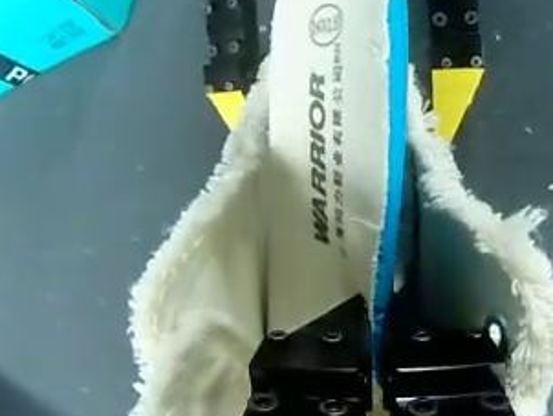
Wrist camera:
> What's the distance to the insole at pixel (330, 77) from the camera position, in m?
0.095 m
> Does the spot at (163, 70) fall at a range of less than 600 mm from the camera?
yes
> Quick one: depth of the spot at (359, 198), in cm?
9.5 cm
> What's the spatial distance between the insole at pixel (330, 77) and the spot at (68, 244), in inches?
9.4 in
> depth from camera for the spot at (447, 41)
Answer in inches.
4.7 in
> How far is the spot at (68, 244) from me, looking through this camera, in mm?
254 mm
